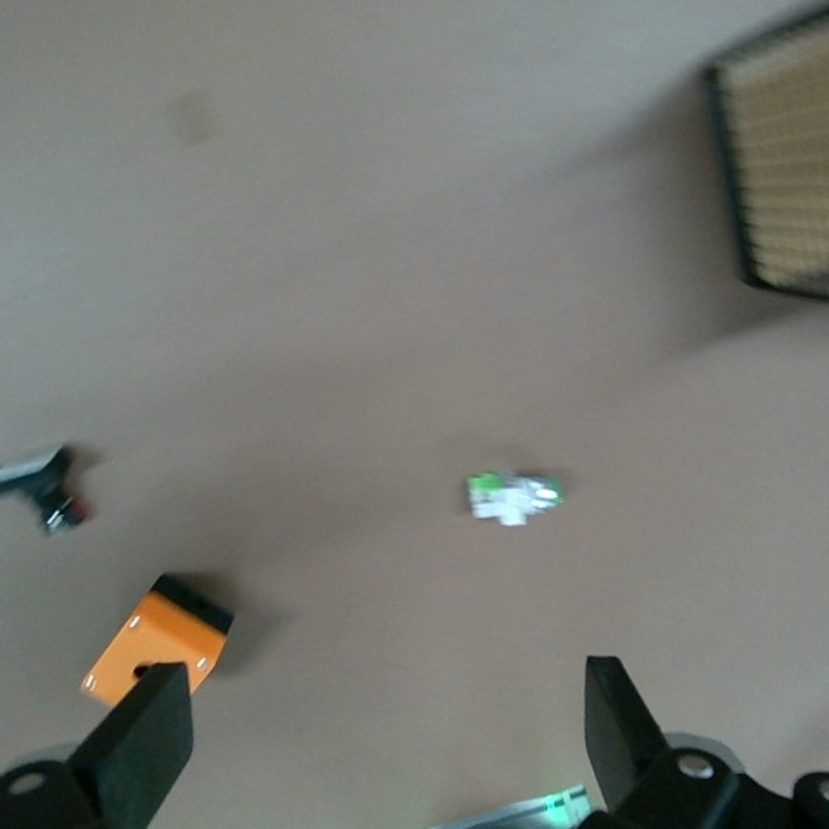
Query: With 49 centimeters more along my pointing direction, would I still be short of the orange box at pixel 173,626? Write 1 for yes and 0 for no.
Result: 0
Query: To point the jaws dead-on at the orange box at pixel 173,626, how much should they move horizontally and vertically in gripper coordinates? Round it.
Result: Left 19 centimeters / down 12 centimeters.
